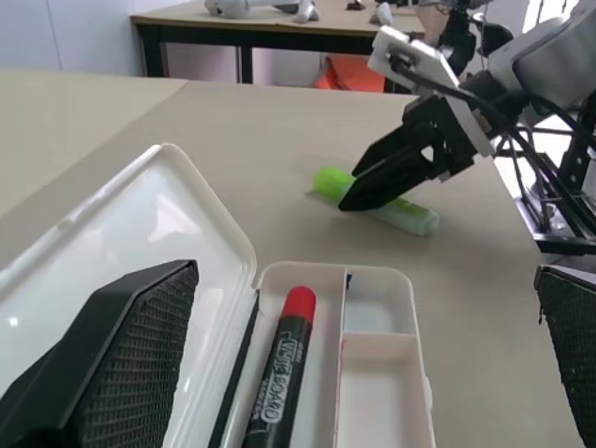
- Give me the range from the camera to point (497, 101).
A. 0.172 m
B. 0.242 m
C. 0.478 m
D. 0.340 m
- D
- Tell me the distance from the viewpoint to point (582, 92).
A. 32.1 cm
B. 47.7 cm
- A
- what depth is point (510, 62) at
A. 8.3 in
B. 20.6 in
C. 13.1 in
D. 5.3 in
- C
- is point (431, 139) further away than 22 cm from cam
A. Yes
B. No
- A
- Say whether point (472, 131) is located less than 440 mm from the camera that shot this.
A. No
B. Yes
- B
